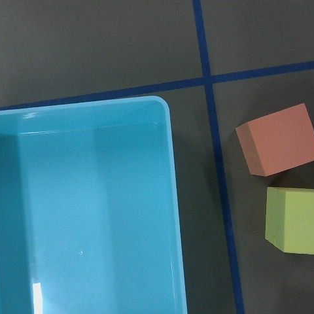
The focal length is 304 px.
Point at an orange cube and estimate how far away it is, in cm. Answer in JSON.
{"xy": [279, 140], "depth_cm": 31.7}
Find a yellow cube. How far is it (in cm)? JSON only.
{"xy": [305, 220], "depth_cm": 31.5}
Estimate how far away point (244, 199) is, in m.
0.373
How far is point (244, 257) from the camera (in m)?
0.373
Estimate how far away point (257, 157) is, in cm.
32.4
